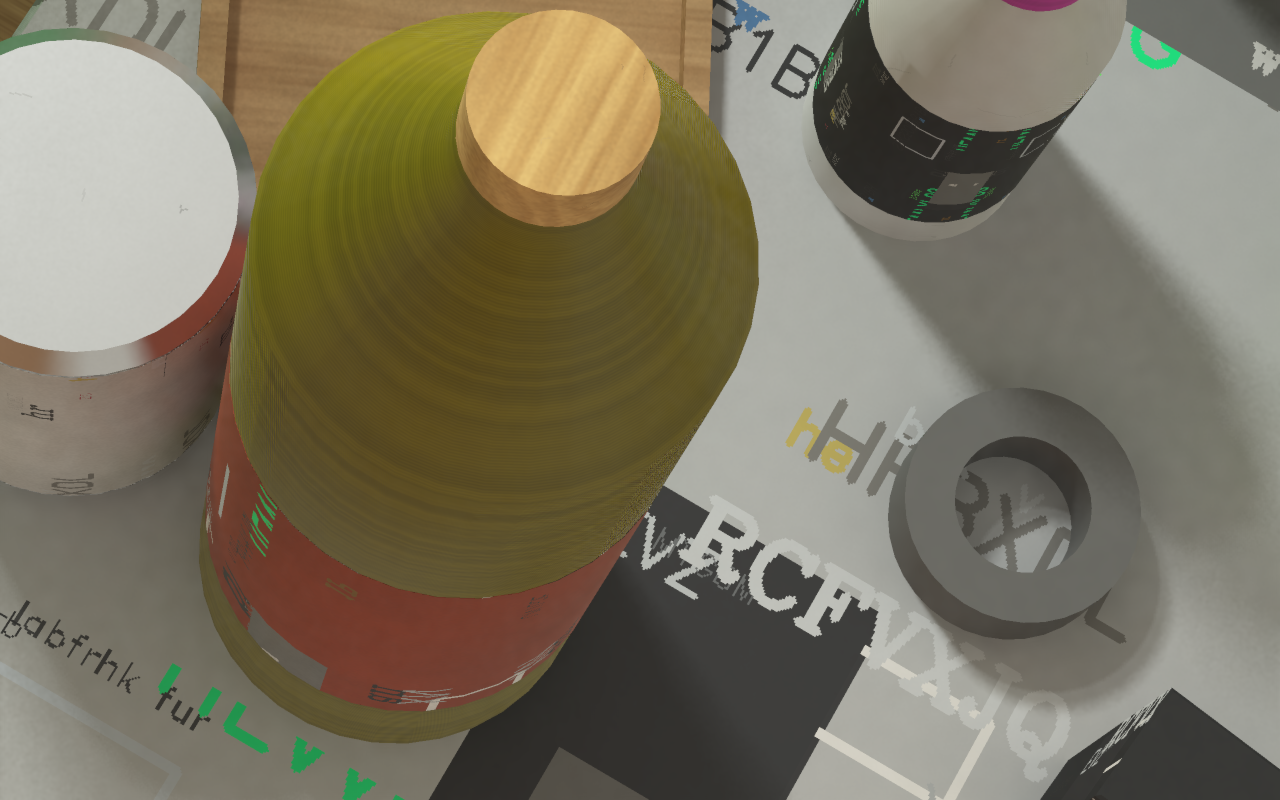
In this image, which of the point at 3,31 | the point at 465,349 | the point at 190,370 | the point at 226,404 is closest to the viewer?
the point at 465,349

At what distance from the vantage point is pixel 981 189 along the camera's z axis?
0.911 m

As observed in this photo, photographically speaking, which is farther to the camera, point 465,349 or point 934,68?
point 934,68

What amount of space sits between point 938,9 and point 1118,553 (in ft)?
0.470

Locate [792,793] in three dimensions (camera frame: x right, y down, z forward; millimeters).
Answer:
(35, 89, 907)

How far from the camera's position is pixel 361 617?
779 mm

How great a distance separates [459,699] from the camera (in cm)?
85.2

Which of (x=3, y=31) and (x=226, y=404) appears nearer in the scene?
(x=226, y=404)

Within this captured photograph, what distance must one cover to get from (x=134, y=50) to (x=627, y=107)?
8.98 inches

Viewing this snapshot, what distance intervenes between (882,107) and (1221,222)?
0.116 m

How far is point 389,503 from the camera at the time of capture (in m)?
0.692

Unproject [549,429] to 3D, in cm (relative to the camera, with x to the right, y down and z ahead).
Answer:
(-1.5, 0.5, 66.3)

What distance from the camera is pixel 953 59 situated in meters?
0.849

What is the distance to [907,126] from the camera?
881 mm

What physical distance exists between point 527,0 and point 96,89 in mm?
160

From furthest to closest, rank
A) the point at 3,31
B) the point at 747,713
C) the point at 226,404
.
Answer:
the point at 3,31, the point at 747,713, the point at 226,404

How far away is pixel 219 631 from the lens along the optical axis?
894 mm

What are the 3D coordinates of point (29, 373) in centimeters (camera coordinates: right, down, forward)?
(-12.2, -0.5, 80.0)

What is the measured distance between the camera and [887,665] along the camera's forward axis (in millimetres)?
918

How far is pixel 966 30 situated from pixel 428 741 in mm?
201

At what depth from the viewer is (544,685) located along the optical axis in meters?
0.905

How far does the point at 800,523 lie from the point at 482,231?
304 mm
